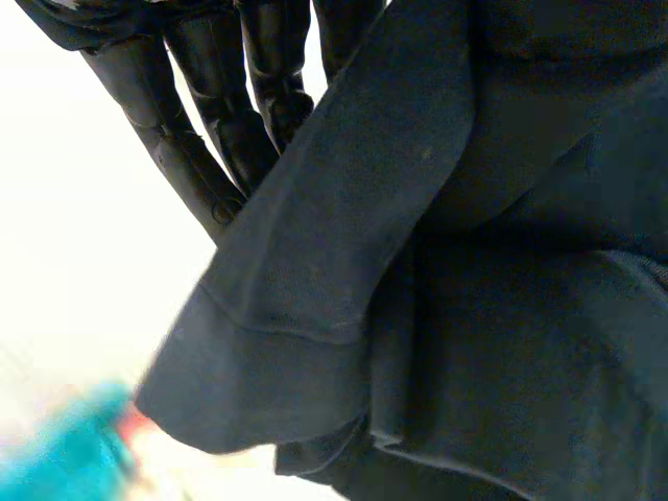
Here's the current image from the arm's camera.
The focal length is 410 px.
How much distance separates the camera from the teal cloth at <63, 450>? Relative to the camera, the teal cloth at <63, 450> sits at a depth of 37.5 cm.
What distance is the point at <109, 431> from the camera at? Relative to the camera, the point at <109, 431> sits at a depth of 41.0 cm.
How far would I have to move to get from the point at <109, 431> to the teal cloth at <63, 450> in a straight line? The direct distance between the point at <109, 431> and the teal cloth at <63, 450> works out to 4.2 cm.
